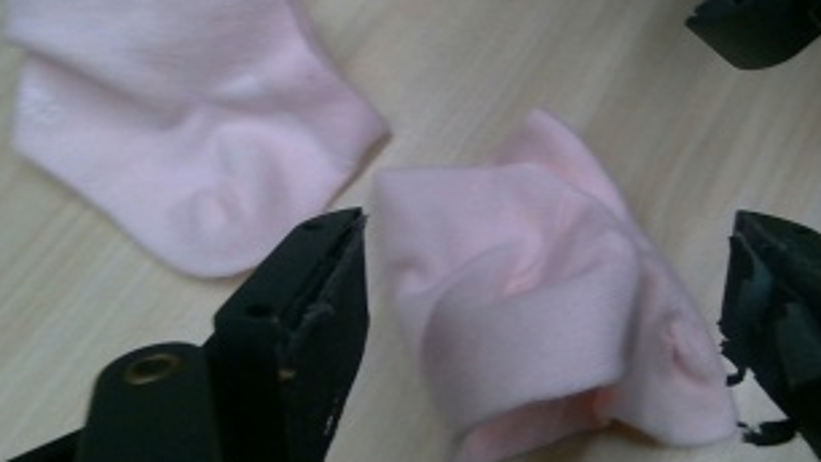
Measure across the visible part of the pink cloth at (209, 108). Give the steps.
True size ≈ 10.0 cm
Edge pixels: (16, 119), (364, 101)
Size in pixels = √((364 − 16)² + (119 − 101)²) = 348 px
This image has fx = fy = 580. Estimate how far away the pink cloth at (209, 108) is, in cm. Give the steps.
Distance = focal length × true size ÷ size in pixels = 580 × 10.0 ÷ 348 = 16.7 cm
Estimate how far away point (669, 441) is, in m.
0.145
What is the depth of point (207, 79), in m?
0.164
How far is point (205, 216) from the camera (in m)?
0.159
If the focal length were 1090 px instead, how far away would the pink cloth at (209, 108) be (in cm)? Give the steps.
Distance = focal length × true size ÷ size in pixels = 1090 × 10.0 ÷ 348 = 31.3 cm
